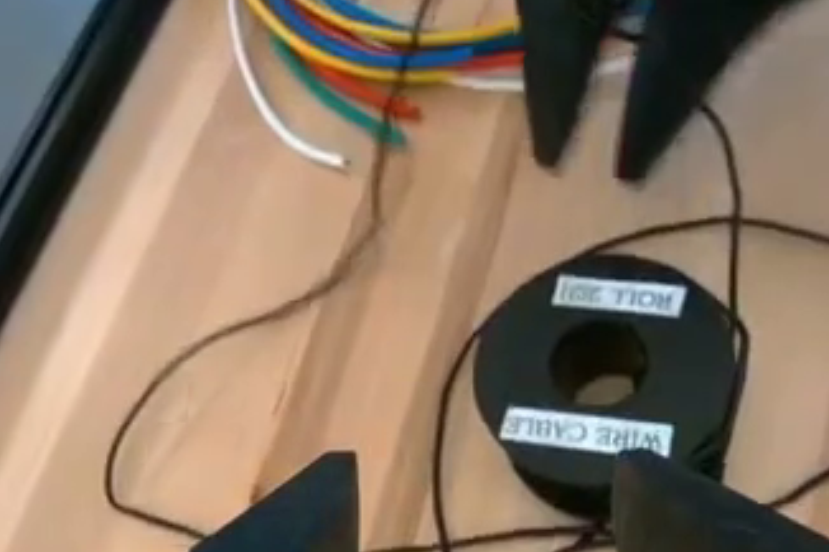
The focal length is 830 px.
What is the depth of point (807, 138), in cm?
26.5
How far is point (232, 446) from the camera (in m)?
0.278
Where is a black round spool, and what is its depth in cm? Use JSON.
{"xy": [603, 377], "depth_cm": 23.4}
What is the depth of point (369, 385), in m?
0.273
